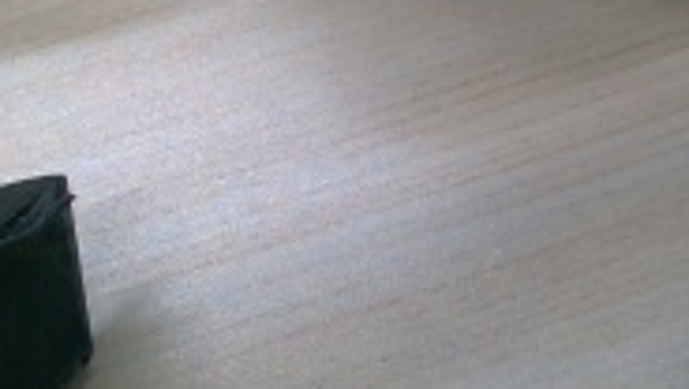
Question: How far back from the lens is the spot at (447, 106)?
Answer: The camera is 11.0 cm from the spot at (447, 106).

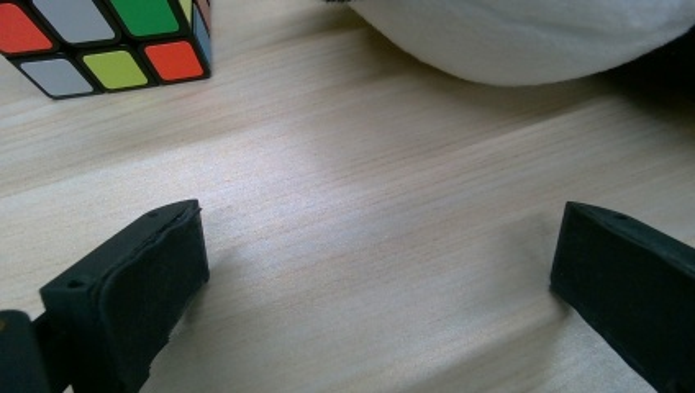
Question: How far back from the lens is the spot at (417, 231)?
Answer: The camera is 10.3 cm from the spot at (417, 231).

